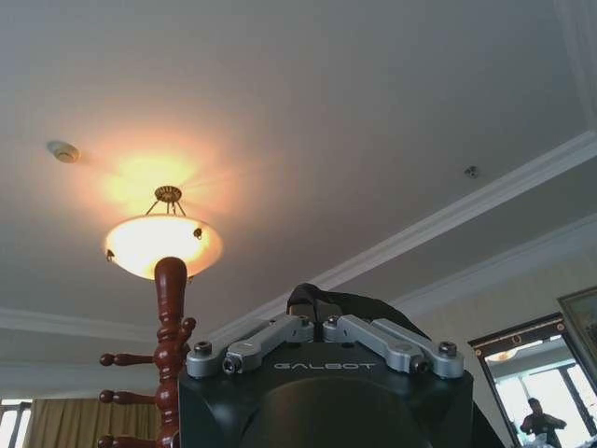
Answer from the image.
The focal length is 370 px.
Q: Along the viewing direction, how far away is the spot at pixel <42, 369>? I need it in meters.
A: approximately 3.750 meters
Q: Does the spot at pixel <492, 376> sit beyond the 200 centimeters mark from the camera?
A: yes
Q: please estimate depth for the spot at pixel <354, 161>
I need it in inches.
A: approximately 82.1 inches
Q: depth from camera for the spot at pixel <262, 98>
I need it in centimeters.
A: approximately 162.1 centimeters
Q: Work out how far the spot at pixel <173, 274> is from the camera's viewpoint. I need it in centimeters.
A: approximately 98.6 centimeters
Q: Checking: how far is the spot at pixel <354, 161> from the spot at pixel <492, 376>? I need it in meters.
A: approximately 2.280 meters
